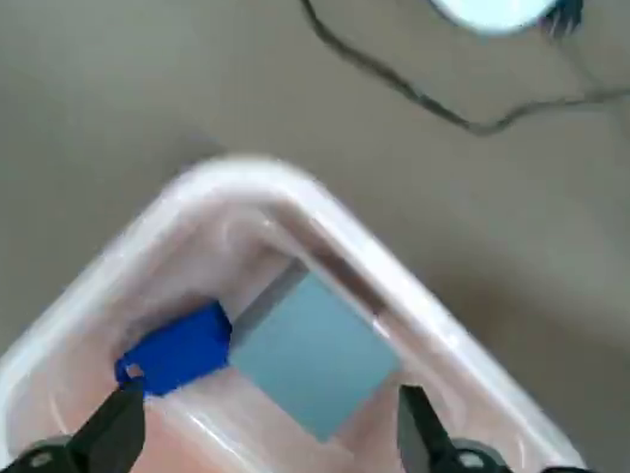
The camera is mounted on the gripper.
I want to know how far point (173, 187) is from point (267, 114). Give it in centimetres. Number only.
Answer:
16.0
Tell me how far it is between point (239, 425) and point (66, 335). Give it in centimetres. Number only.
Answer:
19.7
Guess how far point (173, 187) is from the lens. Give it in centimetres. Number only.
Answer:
24.6
